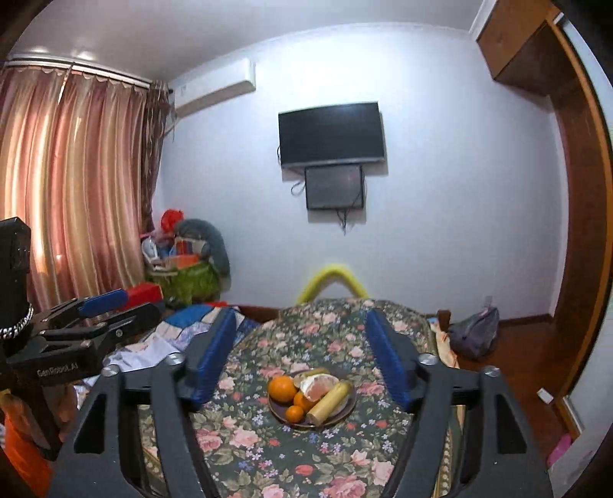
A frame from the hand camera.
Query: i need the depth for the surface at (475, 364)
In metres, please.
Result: 1.109 meters
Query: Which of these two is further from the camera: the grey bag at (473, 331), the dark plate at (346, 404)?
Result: the grey bag
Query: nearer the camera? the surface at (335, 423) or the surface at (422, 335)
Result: the surface at (335, 423)
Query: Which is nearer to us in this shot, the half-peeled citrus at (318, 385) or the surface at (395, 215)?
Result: the half-peeled citrus at (318, 385)
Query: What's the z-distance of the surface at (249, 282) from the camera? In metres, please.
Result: 1.958 meters
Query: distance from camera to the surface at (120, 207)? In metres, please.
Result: 1.518 meters
